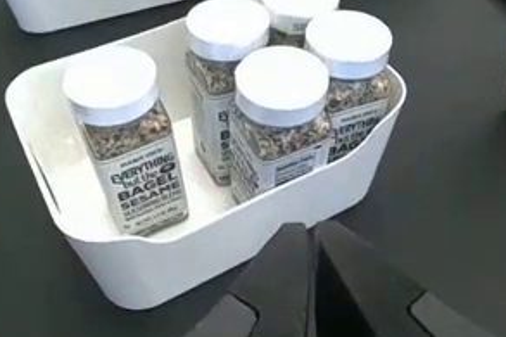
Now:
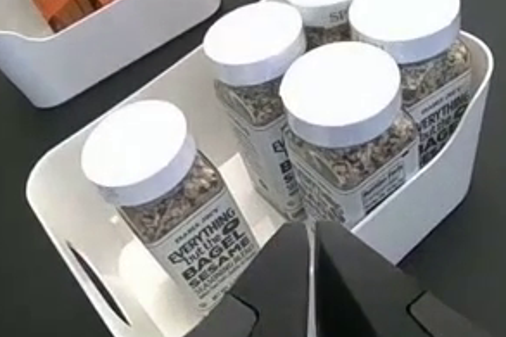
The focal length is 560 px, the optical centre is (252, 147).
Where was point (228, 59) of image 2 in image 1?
[203, 35]
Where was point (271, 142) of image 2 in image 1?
[218, 111]
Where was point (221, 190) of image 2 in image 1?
[168, 136]
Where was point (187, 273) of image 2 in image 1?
[121, 195]
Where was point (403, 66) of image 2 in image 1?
[334, 79]
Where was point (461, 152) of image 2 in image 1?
[365, 161]
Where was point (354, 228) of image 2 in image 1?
[263, 194]
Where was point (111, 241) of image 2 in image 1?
[60, 158]
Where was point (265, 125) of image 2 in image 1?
[217, 95]
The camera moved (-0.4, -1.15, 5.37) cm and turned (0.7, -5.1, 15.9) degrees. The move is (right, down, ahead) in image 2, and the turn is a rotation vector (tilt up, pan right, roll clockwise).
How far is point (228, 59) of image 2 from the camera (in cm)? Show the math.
In image 1: (203, 35)
Lens distortion: small
Corrected for the turn = (203, 35) rotated by (-0.7, 5.1, -15.9) degrees = (225, 53)
Parallax in y = 53 - 59 = -6 px, too small to triangulate
Depth ≈ 23.2 cm
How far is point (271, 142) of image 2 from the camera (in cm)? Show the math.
In image 1: (218, 111)
Lens distortion: small
Corrected for the turn = (218, 111) rotated by (-0.7, 5.1, -15.9) degrees = (260, 122)
Parallax in y = 122 - 142 = -20 px
Pixels from centre = 122 - 147 = -25 px
Depth = (focal length × move down - pixels from centre × move ahead) / parallax = (560 × (-1.15) - (-25) × 5.37) / (-20) = (-644 - (-134.25)) / (-20) = -509.75 / (-20) = 25.5 cm
